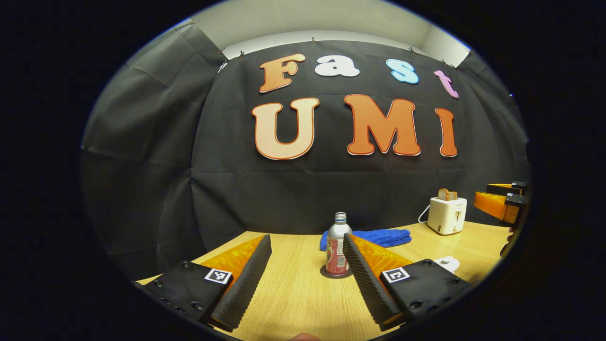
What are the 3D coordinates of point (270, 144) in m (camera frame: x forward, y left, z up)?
(0.546, 0.121, 0.122)

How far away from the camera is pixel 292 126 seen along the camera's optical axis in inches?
21.19

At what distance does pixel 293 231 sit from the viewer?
55.3 centimetres

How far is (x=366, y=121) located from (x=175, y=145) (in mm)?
763

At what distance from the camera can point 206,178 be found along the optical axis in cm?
55.2

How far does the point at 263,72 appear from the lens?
0.59 meters

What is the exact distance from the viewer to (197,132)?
57.2 centimetres

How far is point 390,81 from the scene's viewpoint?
471mm

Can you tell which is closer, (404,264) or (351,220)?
(404,264)

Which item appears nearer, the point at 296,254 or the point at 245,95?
the point at 296,254

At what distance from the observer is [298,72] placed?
1.831ft

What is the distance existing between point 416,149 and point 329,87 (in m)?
0.45

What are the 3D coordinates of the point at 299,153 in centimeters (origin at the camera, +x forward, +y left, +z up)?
(52.5, 1.1, 7.9)

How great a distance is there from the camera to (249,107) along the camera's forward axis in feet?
1.92

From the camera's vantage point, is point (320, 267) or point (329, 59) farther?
point (329, 59)

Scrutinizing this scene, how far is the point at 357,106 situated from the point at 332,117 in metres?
0.11

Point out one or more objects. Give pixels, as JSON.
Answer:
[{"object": "water bottle", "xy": [337, 244]}, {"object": "worktop", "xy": [303, 293]}]

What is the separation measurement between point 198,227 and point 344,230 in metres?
0.62
